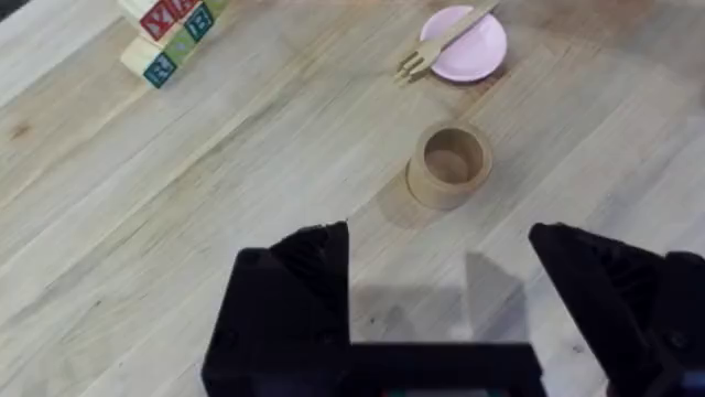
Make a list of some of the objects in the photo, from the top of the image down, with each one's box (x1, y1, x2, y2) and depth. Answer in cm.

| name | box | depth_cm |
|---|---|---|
| wooden fork | [394, 0, 500, 84] | 36.4 |
| wooden alphabet block | [184, 2, 214, 42] | 38.8 |
| pink plate | [421, 6, 507, 82] | 37.5 |
| wooden alphabet block | [163, 28, 196, 66] | 38.5 |
| wooden alphabet block | [121, 36, 177, 88] | 36.6 |
| wooden cup | [406, 122, 492, 210] | 34.3 |

